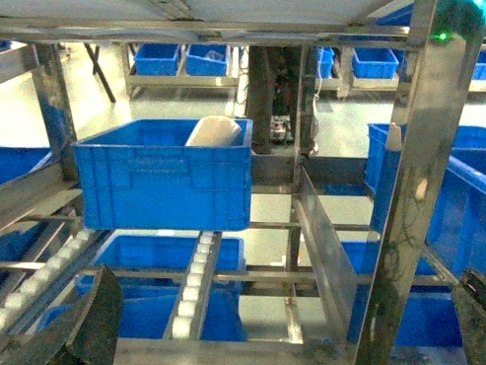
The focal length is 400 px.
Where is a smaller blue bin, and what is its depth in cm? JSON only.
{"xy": [164, 184], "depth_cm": 71.4}
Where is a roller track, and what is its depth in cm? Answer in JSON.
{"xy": [193, 288], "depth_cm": 57.8}
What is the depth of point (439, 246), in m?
0.658
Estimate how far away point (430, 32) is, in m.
0.257
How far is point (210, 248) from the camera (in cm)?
71.0
